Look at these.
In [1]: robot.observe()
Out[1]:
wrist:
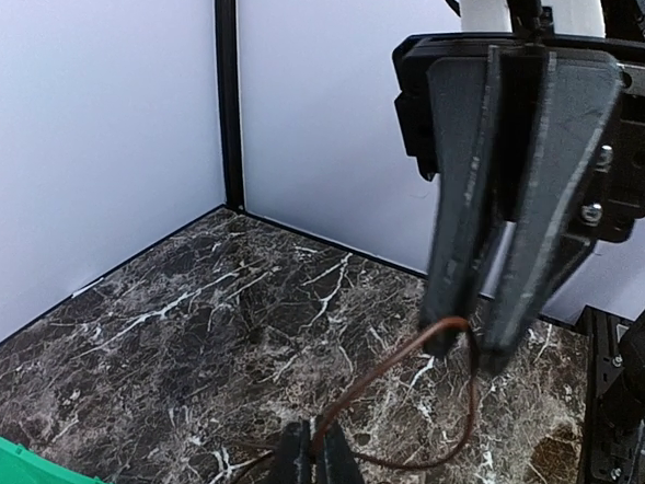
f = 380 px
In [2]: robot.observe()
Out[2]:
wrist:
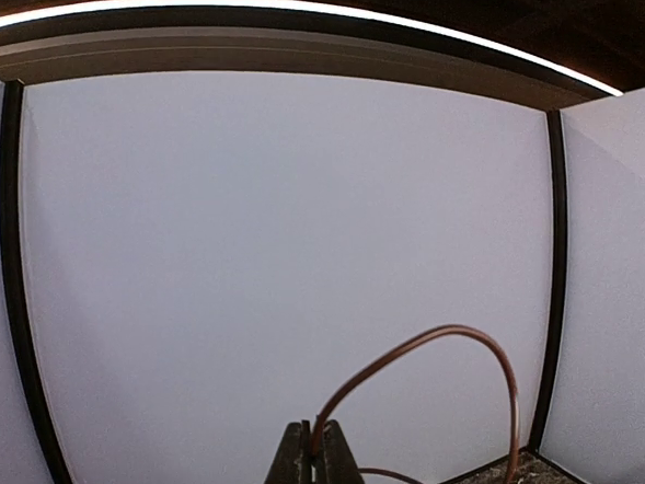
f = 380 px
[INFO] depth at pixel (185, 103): 0.574 meters.
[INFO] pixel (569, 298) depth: 0.844 meters.
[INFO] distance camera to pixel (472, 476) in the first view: 0.301 meters.
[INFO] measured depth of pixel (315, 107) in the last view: 0.642 meters.
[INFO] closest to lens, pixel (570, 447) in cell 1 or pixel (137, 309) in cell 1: Pixel (570, 447) in cell 1.
